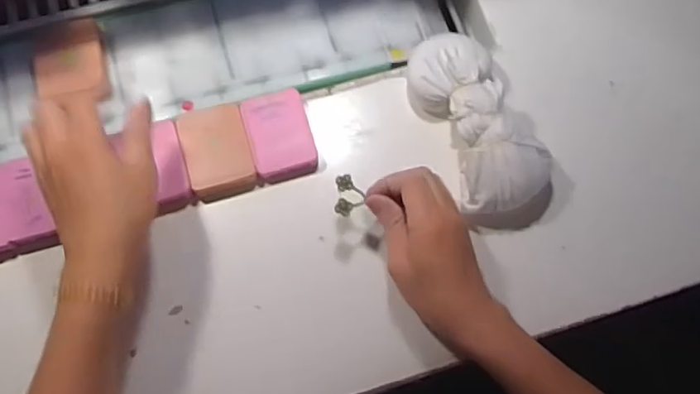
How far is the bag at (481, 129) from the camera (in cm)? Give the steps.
Endpoints: (437, 35), (526, 227)
Physical span ~ 17.7 cm
Span in pixels = sqrt((526 - 437)**2 + (227 - 35)**2) = 212 px
Focal length ~ 580 px
Distance = focal length * physical span / span in pixels = 580 * 17.7 / 212 = 48.4 cm
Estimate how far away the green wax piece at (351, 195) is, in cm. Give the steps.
Endpoints: (348, 173), (348, 216)
Physical span ~ 3.3 cm
Span in pixels = 216 - 173 = 43 px
Distance = focal length * physical span / span in pixels = 580 * 3.3 / 43 = 44.5 cm
